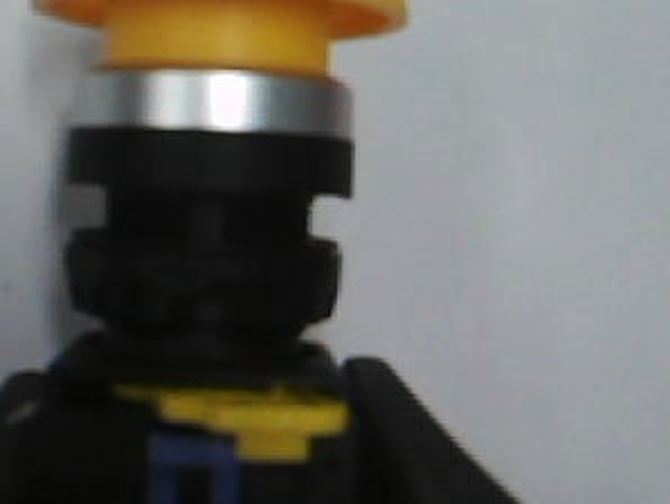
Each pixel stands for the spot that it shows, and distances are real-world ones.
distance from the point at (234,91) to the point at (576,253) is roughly 0.07 metres
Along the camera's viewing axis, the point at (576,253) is 0.16 metres out.
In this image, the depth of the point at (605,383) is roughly 0.16 metres.
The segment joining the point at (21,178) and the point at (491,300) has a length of 0.07 metres.
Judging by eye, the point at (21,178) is 0.13 metres from the camera.
